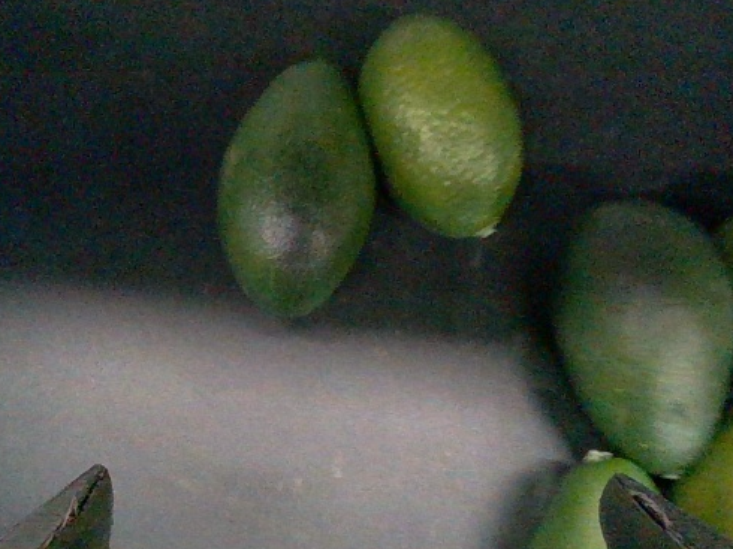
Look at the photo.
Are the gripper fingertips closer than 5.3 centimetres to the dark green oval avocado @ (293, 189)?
no

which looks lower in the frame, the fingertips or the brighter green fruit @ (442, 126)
the fingertips

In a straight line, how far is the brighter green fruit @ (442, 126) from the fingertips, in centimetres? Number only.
15.4

